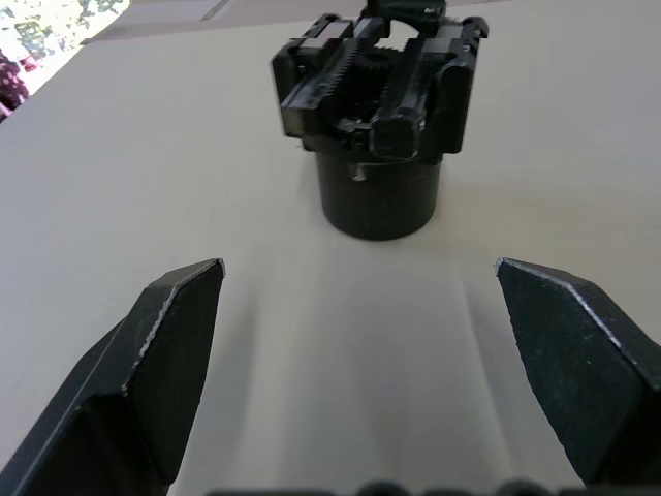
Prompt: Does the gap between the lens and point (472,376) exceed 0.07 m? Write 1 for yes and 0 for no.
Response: 1

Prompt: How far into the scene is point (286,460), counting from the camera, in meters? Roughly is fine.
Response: About 0.11 m.

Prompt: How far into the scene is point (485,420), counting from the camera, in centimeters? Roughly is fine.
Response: Point (485,420) sits about 11 cm away.

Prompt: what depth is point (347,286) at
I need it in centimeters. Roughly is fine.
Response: About 14 cm.

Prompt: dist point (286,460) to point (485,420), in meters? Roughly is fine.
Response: I'd say 0.05 m.

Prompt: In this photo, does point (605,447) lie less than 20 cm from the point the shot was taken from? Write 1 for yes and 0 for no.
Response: 1

